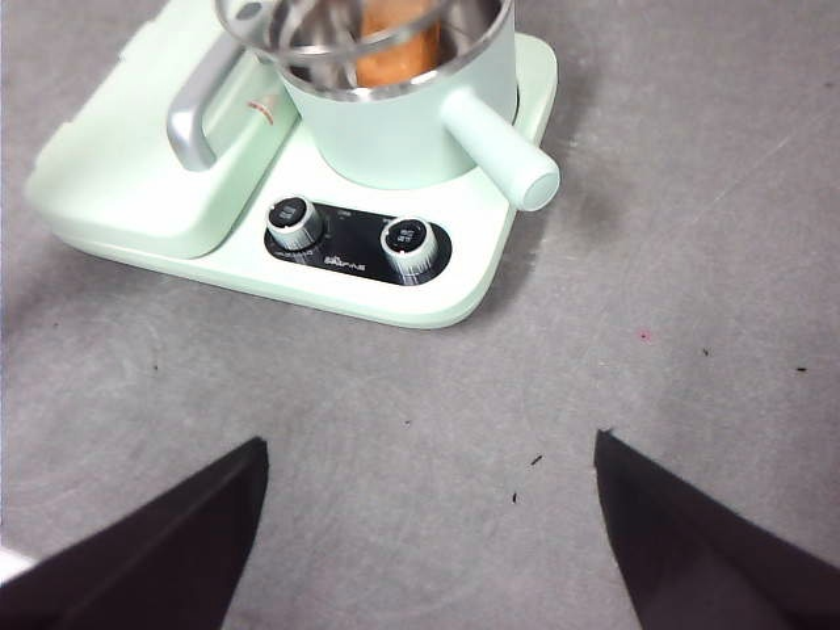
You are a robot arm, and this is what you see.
Aligning the TCP with the potato seen at [397, 51] requires a shift to the left.
The forward offset of the potato seen at [397, 51] from the gripper's fingertips along the gripper's pointing direction is 29.5 centimetres.
For the arm to point straight at the potato seen at [397, 51], its up/down shift in the gripper's own frame is 9.0 centimetres up.
